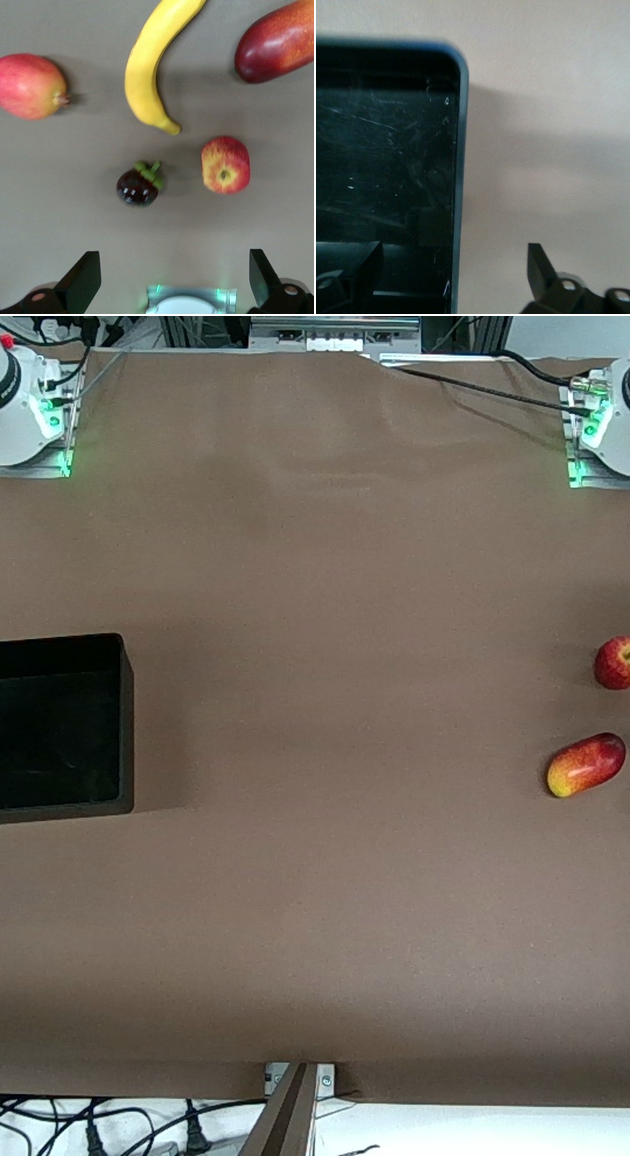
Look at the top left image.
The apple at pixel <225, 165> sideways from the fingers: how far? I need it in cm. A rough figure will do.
Roughly 5 cm right for the apple at pixel <225, 165>.
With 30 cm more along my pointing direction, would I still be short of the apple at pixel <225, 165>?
No.
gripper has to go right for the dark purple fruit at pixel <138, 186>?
No.
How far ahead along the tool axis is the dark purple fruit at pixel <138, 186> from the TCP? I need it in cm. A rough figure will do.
20 cm along the approach axis.
